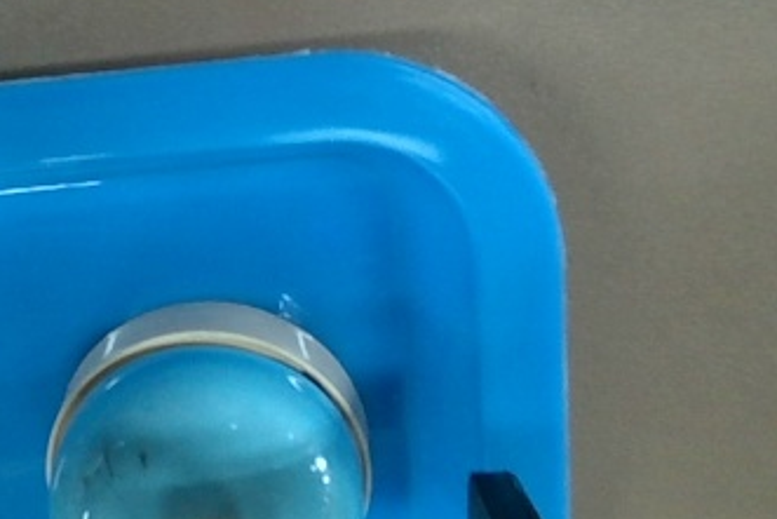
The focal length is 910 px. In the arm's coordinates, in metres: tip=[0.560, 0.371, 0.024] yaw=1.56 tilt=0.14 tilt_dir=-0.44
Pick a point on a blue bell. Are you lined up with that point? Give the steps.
Blue bell: pixel (205, 475)
Going straight down, the gripper lands at: (201, 491)
Offset right in the picture ≈ 0.002 m
Offset up in the picture ≈ 0.010 m
Picture right, in the arm's axes = (cos(yaw), sin(yaw)) = (cos(1.56), sin(1.56)) = (0.011, 1.000)
Picture up, in the arm's axes = (-sin(yaw), cos(yaw)) = (-1.000, 0.011)
Move = offset right × picture right + offset up × picture up = 0.002 × (0.011, 1.000) + 0.010 × (-1.000, 0.011) = (-0.010, 0.002) m
Target = tip + move = (0.560, 0.371) + (-0.010, 0.002) = (0.550, 0.373) m
Distance to move = √((-0.010)² + 0.002²) = 0.010 m
Lined up (within 0.02 m)? 0.010 < 0.02, so yes
